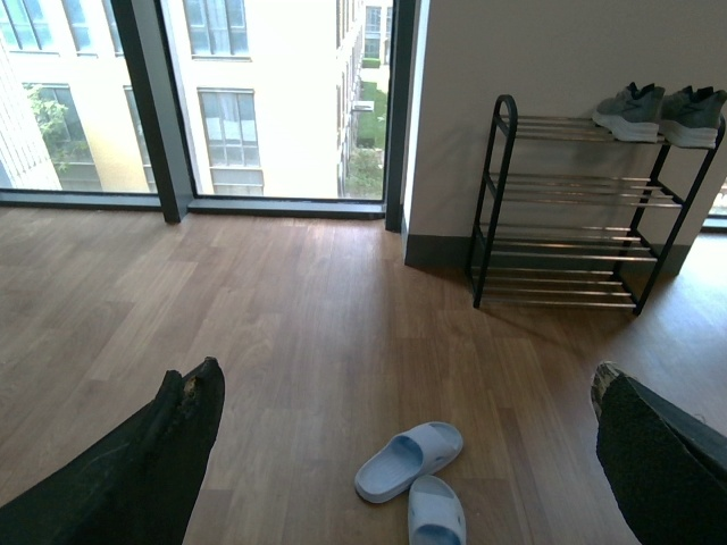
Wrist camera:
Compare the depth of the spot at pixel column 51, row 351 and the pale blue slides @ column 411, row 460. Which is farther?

The spot at pixel column 51, row 351, I'd say.

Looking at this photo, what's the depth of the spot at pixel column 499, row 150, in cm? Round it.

Approximately 122 cm.

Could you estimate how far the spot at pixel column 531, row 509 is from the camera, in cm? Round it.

75 cm.

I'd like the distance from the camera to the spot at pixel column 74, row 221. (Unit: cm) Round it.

Roughly 169 cm from the viewpoint.

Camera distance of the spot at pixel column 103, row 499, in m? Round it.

Maybe 0.06 m.

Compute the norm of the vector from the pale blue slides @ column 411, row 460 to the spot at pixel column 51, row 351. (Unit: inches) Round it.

That's roughly 34 in.

